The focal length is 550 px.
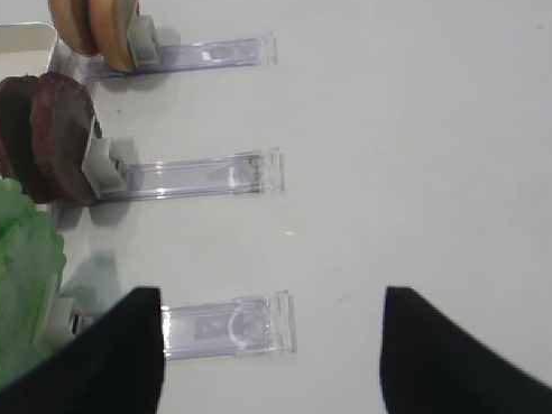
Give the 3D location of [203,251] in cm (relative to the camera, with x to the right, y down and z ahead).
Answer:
(-5.0, 3.1, 37.9)

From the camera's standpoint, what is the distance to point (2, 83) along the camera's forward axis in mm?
358

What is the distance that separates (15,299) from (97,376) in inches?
8.59

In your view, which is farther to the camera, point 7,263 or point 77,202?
point 77,202

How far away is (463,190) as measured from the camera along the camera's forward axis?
393 mm

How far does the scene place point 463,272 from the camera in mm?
354

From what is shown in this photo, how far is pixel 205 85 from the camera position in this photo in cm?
48.3

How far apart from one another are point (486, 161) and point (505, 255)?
0.081 m

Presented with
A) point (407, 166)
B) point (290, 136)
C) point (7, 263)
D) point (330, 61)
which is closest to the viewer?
point (7, 263)

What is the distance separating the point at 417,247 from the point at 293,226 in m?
0.086

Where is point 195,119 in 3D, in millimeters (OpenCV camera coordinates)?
(-67, -73, 459)

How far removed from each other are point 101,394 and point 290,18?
1.633 ft

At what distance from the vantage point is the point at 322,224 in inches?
15.13

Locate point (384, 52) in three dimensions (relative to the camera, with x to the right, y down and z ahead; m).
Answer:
(0.096, -0.138, 0.490)

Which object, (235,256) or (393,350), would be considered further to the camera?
(235,256)

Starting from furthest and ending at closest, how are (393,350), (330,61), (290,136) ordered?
(330,61)
(290,136)
(393,350)

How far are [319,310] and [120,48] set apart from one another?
0.270 m

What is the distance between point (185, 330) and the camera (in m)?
0.344

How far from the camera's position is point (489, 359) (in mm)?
87

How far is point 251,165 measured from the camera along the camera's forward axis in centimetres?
42.3

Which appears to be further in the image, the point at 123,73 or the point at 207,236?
the point at 123,73

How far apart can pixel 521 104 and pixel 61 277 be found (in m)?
0.364

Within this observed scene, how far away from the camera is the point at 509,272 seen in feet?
1.153
